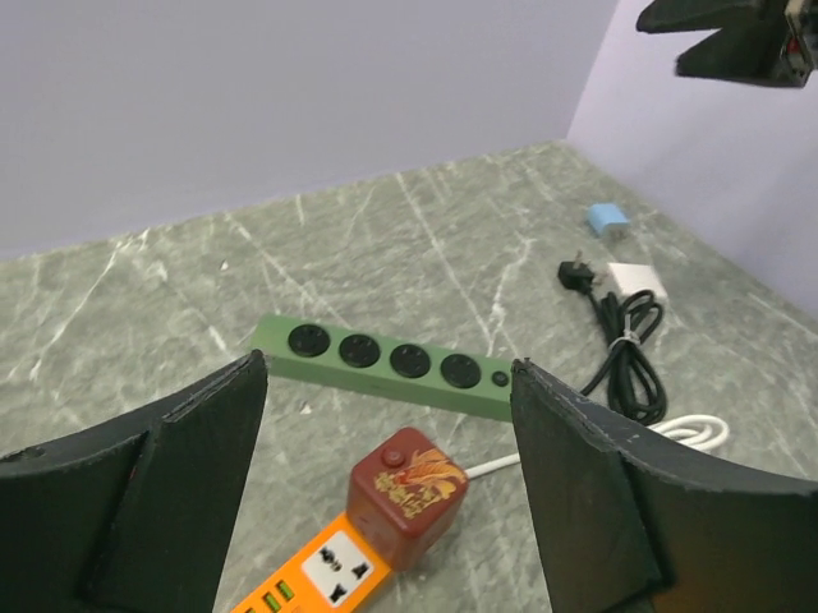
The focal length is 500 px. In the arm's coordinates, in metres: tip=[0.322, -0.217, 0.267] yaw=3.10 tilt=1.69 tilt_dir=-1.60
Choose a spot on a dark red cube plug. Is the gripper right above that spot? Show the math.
Dark red cube plug: at (407, 496)
Going straight down, the gripper lands at: (343, 600)
Error right in the image ≈ 0.029 m
Error up in the image ≈ 0.039 m
Image right, in the arm's axes = (cos(yaw), sin(yaw)) = (cos(3.10), sin(3.10)) = (-0.999, 0.042)
Image up, in the arm's axes = (-sin(yaw), cos(yaw)) = (-0.042, -0.999)
Move = error right × image right + error up × image up = 0.029 × (-0.999, 0.042) + 0.039 × (-0.042, -0.999) = (-0.031, -0.038) m
Target = tip + move = (0.322, -0.217) + (-0.031, -0.038) = (0.291, -0.255) m
Distance to move = √((-0.031)² + (-0.038)²) = 0.049 m
Lined up (within 0.02 m)? 0.049 ≥ 0.02, so no
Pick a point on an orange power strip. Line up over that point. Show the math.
Orange power strip: at (320, 575)
Going straight down, the gripper lands at: (343, 600)
Error right in the image ≈ -0.016 m
Error up in the image ≈ 0.013 m
Image right, in the arm's axes = (cos(yaw), sin(yaw)) = (cos(3.10), sin(3.10)) = (-0.999, 0.042)
Image up, in the arm's axes = (-sin(yaw), cos(yaw)) = (-0.042, -0.999)
Move = error right × image right + error up × image up = -0.016 × (-0.999, 0.042) + 0.013 × (-0.042, -0.999) = (0.015, -0.014) m
Target = tip + move = (0.322, -0.217) + (0.015, -0.014) = (0.337, -0.231) m
Distance to move = √(0.015² + (-0.014)²) = 0.021 m
Already lined up (within 0.02 m)? 0.021 ≥ 0.02, so no
